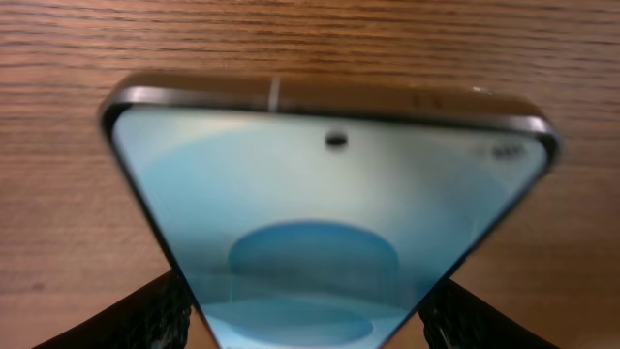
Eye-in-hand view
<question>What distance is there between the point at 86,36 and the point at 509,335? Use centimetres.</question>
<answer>13.6cm.</answer>
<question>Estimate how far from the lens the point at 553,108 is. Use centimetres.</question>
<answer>11.1cm.</answer>
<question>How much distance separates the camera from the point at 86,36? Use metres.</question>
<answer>0.097m.</answer>
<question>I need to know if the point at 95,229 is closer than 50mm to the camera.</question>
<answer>No.</answer>
